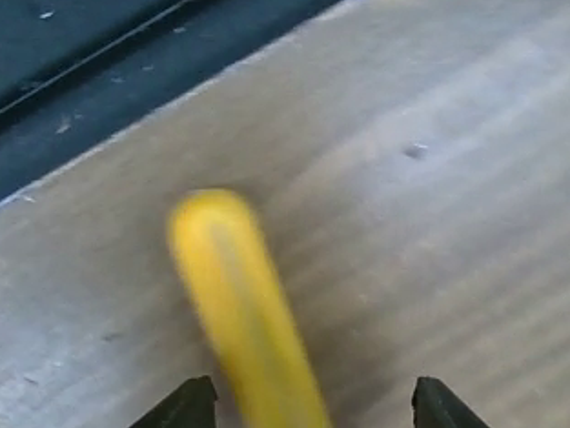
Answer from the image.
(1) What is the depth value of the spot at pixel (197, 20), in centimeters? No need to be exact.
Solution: roughly 14 cm
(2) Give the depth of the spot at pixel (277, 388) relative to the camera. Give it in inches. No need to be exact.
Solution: roughly 6 in
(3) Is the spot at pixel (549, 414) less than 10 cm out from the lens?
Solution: no
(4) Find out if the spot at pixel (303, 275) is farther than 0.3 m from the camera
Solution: no
